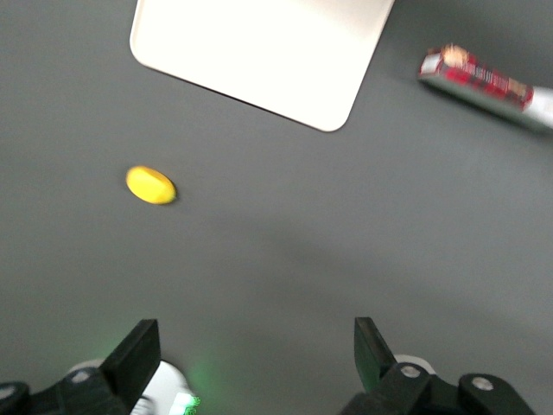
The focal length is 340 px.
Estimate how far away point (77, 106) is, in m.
0.564
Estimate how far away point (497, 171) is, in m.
0.593
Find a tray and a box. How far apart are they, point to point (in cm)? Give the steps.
Tray: pixel (259, 52), depth ~ 54.2 cm
Box: pixel (481, 79), depth ~ 51.5 cm
Difference across the image ~ 34.9 cm
Depth difference = 54.2 - 51.5 = 2.7 cm
Distance = sqrt(difference across the image**2 + depth difference**2) = sqrt(34.9**2 + 2.7**2) = 35.0 cm
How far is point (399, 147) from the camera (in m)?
0.582
